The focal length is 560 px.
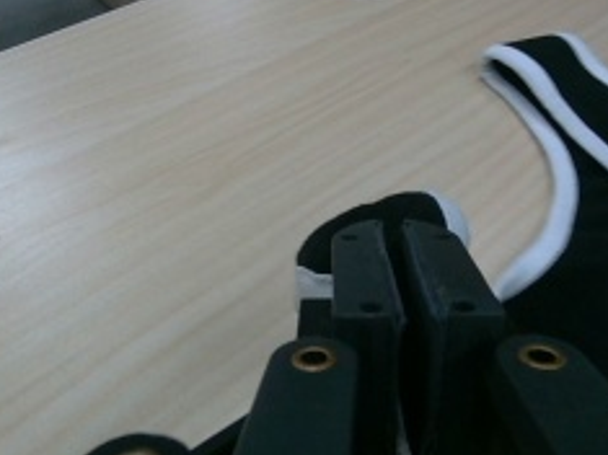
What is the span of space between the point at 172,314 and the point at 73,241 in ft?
0.200

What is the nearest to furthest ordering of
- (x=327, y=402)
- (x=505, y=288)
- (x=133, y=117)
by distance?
(x=327, y=402) → (x=505, y=288) → (x=133, y=117)

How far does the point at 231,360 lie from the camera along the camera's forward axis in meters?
0.204

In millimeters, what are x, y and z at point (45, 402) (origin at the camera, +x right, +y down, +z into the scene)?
(-88, 60, 198)

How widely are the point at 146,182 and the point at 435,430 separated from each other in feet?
0.711

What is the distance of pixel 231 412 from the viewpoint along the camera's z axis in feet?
0.627

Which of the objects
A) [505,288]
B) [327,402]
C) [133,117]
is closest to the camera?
[327,402]

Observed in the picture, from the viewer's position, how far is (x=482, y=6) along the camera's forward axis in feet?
1.200

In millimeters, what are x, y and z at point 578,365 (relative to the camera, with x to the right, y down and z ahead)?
(34, 17, 67)

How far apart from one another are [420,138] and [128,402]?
17.8cm

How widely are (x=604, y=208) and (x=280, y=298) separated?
0.476 ft

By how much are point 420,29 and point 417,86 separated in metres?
0.063

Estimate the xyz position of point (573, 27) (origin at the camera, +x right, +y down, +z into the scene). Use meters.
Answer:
(0.171, -0.127, 0.342)

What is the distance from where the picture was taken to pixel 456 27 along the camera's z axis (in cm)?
34.9

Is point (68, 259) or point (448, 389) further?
point (68, 259)

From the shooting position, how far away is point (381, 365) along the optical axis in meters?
0.079

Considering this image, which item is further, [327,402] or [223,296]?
[223,296]

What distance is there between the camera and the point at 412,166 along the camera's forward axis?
0.872ft

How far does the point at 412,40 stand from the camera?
1.118ft

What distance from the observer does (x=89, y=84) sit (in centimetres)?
32.4

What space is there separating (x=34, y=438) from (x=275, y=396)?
0.518 ft

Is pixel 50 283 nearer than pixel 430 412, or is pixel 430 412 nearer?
pixel 430 412

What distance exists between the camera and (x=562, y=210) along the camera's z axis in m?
0.237
